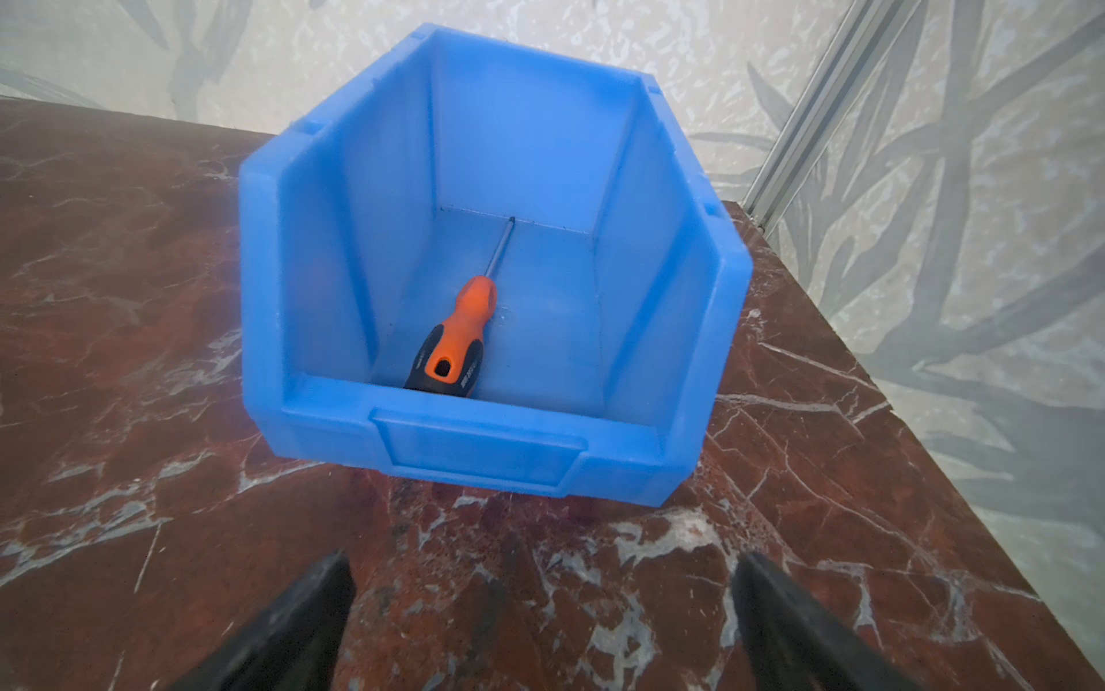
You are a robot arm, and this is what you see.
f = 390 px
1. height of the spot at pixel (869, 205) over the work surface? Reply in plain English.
Its height is 5.1 cm.
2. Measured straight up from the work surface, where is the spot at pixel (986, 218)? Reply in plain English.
It's 8.7 cm up.
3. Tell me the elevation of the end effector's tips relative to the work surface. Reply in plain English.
The drop is 7.1 cm.
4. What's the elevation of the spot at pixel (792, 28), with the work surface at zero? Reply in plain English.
Its height is 14.0 cm.
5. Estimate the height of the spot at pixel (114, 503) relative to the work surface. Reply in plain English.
Its height is 0.0 cm.
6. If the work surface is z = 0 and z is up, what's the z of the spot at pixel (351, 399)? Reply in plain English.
It's 5.7 cm up.
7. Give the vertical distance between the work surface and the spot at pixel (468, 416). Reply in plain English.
It's 5.6 cm up.
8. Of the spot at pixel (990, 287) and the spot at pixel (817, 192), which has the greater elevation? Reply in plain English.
The spot at pixel (990, 287) is higher.
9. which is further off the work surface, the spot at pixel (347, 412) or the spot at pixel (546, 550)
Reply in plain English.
It's the spot at pixel (347, 412).
